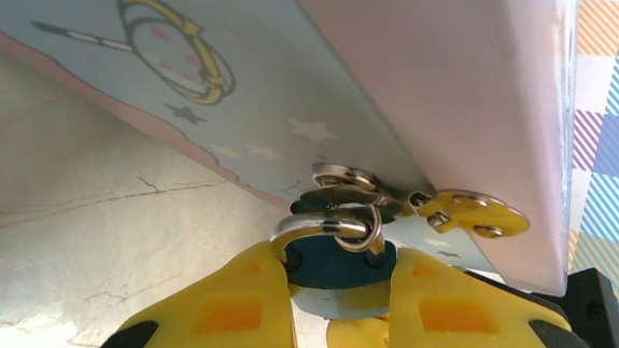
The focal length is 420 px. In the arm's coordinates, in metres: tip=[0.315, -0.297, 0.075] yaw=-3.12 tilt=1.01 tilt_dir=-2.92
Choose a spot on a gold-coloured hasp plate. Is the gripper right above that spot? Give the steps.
Gold-coloured hasp plate: pixel (474, 214)
Where the gripper would land: (342, 274)
Gap right in the image: about 0.001 m
Gap up in the image: about 0.023 m
Image right, in the arm's axes = (cos(yaw), sin(yaw)) = (cos(-3.12), sin(-3.12)) = (-1.000, -0.022)
Image up, in the arm's axes = (-sin(yaw), cos(yaw)) = (0.022, -1.000)
Move = gap right * image right + gap up * image up = 0.001 * (-1.000, -0.022) + 0.023 * (0.022, -1.000) = (0.000, -0.023) m
Goal = tip + move = (0.315, -0.297) + (0.000, -0.023) = (0.315, -0.320) m
Length of the move = sqrt(0.000^2 + (-0.023)^2) = 0.023 m
Lined up (within 0.02 m)? 0.023 >= 0.02, so no
